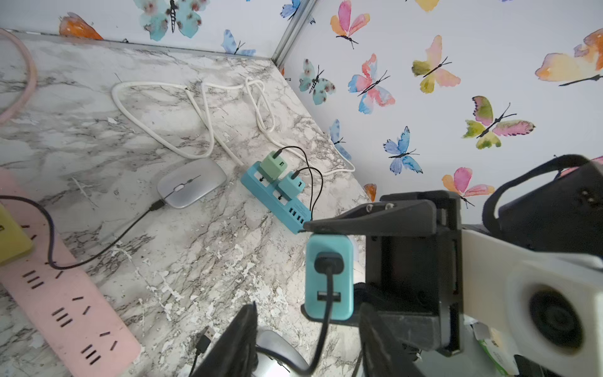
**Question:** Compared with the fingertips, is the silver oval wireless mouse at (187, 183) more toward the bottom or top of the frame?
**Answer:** top

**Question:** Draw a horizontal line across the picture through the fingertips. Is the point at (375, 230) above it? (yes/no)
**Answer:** yes

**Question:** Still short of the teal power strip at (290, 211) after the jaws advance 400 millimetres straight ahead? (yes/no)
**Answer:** no

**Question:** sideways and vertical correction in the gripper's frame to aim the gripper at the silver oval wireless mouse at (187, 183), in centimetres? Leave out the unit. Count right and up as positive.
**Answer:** (-18.3, -5.0)

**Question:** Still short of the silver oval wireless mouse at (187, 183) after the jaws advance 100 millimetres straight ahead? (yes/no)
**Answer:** yes

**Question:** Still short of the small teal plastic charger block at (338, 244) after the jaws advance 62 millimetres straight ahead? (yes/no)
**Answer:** no

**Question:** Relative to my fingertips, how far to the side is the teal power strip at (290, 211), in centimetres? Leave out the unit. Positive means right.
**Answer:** -2.9

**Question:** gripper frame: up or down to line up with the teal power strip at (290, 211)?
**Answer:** down

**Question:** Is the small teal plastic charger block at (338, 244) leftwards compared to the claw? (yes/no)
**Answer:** no

